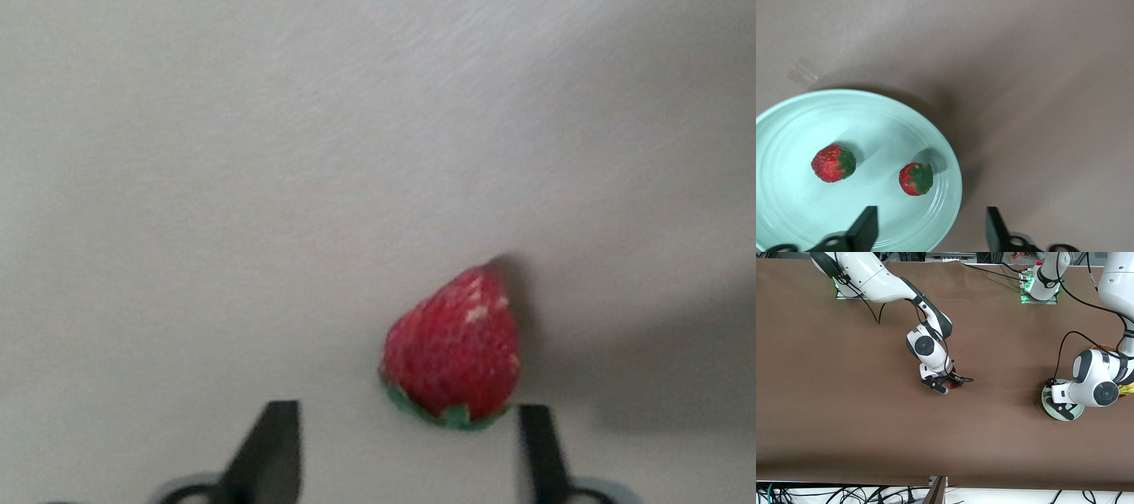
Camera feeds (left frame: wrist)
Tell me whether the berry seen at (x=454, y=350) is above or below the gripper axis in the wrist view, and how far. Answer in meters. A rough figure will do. Moving 0.02 metres up aligns it.
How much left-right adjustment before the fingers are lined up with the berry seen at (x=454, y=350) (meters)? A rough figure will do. About 0.01 metres right.
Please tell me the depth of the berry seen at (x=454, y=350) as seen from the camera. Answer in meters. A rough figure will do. Close to 0.17 metres.
